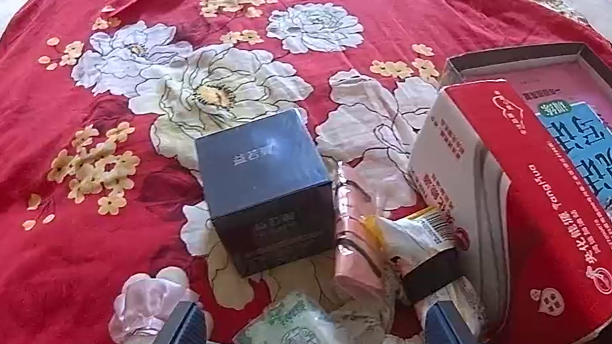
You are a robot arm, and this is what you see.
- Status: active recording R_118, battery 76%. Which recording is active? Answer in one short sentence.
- The active recording is R_118.
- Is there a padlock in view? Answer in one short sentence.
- No, there is no padlock in view.
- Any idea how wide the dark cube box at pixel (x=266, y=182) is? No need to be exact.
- I'd put it at 73 millimeters.
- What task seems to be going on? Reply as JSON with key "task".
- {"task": "picking up or sorting items on a bed"}
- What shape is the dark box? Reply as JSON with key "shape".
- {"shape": "cube"}
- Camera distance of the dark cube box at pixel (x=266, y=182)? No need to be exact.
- It's about 239 millimeters away.
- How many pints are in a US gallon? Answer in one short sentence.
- There are 8 pints in a US gallon.
